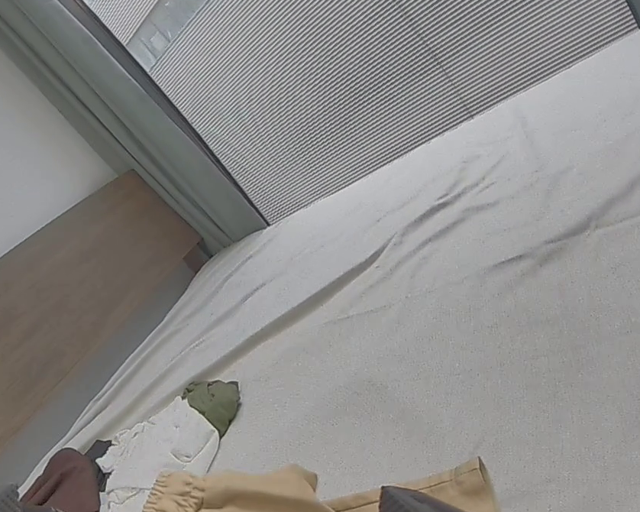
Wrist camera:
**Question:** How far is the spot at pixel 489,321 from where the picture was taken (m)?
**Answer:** About 0.400 metres from the camera.

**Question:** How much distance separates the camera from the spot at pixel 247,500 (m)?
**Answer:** The camera is 0.155 metres from the spot at pixel 247,500.

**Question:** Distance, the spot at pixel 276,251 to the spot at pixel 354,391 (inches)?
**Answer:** Around 25.7 inches.

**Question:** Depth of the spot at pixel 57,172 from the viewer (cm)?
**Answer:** 117.9 centimetres or so.

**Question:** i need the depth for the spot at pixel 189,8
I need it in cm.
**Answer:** Around 115.6 centimetres.

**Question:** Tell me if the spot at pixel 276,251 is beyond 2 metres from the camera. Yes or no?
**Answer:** No

